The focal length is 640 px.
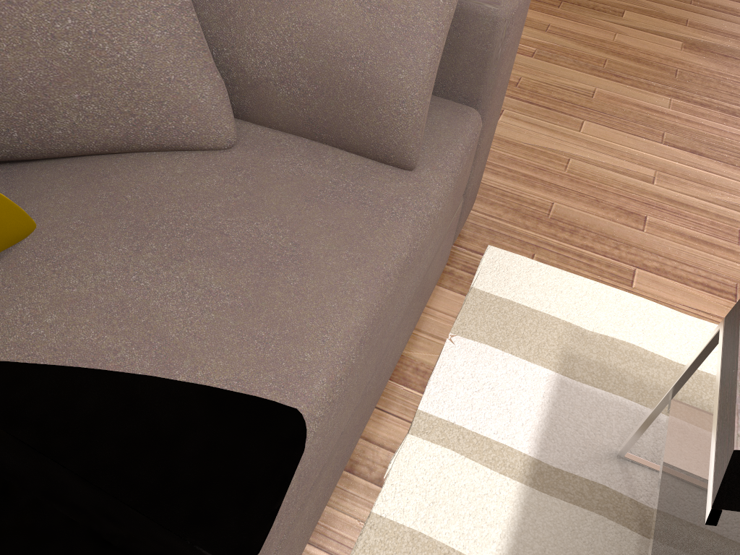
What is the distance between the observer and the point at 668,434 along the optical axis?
3.96 ft

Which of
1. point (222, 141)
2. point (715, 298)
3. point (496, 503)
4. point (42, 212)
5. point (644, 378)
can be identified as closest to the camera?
point (42, 212)

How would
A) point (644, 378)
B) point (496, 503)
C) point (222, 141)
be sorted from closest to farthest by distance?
point (222, 141) → point (496, 503) → point (644, 378)

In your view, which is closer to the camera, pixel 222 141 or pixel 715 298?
pixel 222 141

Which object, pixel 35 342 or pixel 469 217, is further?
pixel 469 217

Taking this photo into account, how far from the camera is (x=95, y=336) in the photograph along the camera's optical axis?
2.94ft

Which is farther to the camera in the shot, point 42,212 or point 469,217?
point 469,217

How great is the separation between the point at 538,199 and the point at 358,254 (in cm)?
117

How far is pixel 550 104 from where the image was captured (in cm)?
243

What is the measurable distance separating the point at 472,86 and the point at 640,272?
0.85 meters

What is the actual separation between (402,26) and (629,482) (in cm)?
108

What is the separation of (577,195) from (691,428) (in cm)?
103

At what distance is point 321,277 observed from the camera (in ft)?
3.32

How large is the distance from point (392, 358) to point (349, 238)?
0.42 meters

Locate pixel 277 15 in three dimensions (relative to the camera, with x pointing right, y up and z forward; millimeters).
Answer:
(-158, 449, 1097)

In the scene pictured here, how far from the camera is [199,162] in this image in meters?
1.13

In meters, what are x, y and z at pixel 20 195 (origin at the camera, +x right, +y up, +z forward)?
(-0.58, 0.14, 1.06)

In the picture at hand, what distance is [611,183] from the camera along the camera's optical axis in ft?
7.02

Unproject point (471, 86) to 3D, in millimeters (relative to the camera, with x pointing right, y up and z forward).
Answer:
(221, 415, 1393)

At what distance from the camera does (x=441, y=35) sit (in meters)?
1.11

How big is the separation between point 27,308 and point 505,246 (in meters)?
1.33

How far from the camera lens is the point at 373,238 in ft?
3.56

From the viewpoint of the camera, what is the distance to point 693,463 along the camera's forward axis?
1.17 meters
